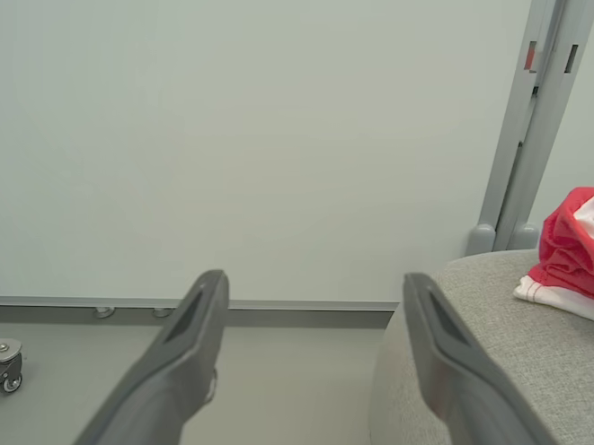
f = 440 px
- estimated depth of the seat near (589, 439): 23.6 centimeters
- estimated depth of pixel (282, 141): 63.7 centimeters
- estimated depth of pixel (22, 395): 67.8 centimeters
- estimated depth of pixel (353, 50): 58.1 centimeters
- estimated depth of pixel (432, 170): 65.4 centimeters
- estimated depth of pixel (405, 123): 62.4 centimeters
